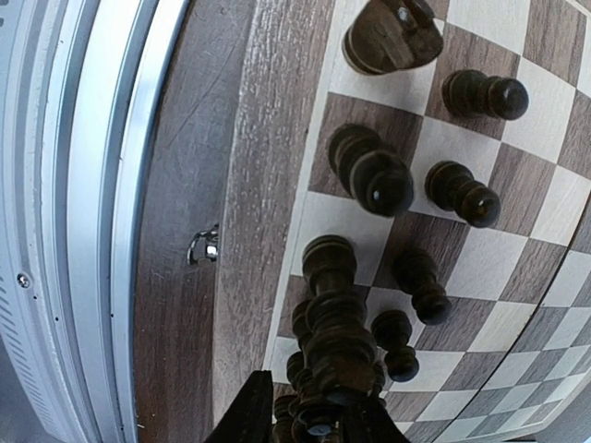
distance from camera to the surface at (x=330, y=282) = 8.5cm
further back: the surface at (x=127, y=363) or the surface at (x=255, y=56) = the surface at (x=127, y=363)
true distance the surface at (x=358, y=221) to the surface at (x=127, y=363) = 17.0cm
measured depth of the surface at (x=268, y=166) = 9.2cm
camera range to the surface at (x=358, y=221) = 9.9cm
